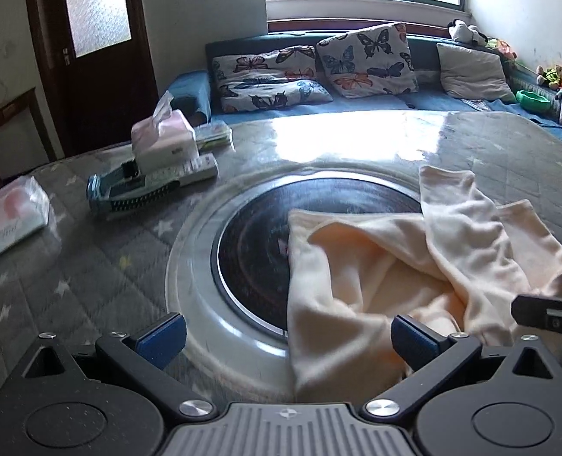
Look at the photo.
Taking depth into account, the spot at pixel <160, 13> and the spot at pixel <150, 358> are 2.166 meters apart.
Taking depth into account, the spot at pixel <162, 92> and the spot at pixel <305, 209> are 1.972 meters apart.
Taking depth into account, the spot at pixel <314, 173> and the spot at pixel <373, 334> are 0.273 meters apart.
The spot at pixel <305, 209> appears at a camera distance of 0.345 meters.
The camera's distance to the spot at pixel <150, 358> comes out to 0.103 meters.
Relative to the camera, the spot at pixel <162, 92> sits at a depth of 1.903 meters.
